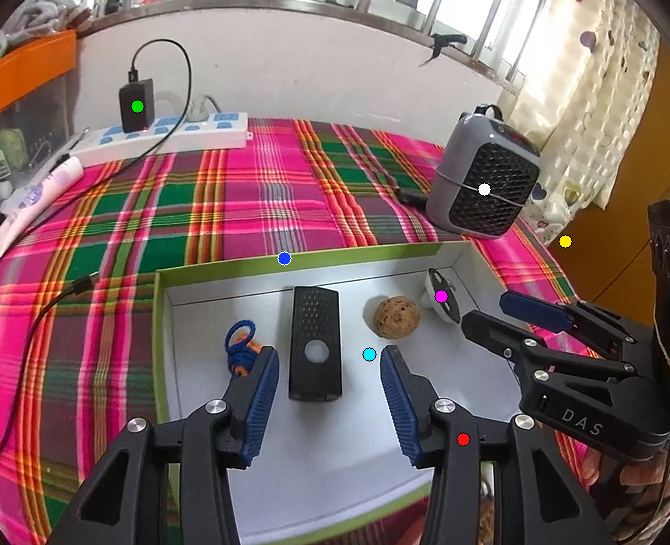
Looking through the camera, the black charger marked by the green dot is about 0.226 meters away.
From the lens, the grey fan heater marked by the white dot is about 0.233 meters away.
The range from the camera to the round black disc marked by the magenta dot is 0.188 meters.
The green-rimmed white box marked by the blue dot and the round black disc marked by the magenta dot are 0.113 meters apart.
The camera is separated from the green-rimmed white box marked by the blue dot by 0.161 meters.
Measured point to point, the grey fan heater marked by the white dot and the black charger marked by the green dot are 0.403 meters apart.
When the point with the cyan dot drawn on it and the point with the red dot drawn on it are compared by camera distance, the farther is the point with the cyan dot drawn on it.
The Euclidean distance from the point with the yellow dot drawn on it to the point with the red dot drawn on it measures 1.093 meters.
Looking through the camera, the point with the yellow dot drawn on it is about 0.760 meters away.
